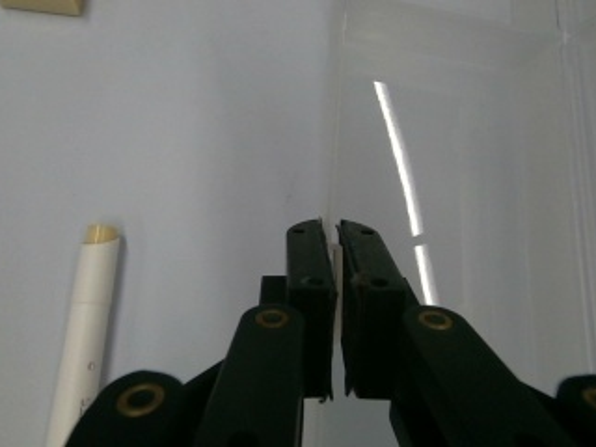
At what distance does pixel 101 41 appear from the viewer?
17.6 centimetres

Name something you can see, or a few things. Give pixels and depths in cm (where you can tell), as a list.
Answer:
- thin clear wall [472,140]
- white stick [86,315]: 13.4 cm

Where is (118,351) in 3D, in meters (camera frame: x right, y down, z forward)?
(-0.064, 0.046, 0.143)

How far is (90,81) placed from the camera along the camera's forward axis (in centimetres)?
17.0

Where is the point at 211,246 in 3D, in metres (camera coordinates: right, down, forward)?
(-0.034, 0.009, 0.160)

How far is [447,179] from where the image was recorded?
0.414 feet

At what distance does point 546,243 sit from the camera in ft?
0.42

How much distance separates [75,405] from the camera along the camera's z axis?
12.7cm

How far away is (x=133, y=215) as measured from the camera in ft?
0.52

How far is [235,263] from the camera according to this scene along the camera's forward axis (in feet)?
0.53

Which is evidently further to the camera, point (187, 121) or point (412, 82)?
point (187, 121)

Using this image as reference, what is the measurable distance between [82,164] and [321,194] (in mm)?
97

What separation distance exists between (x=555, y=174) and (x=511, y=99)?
0.098 ft

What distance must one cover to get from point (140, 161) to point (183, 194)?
2.3 centimetres

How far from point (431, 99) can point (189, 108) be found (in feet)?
0.33

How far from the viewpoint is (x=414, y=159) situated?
0.13m

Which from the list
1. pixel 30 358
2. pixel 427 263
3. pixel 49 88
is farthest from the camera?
pixel 49 88

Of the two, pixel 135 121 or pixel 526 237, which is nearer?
pixel 526 237
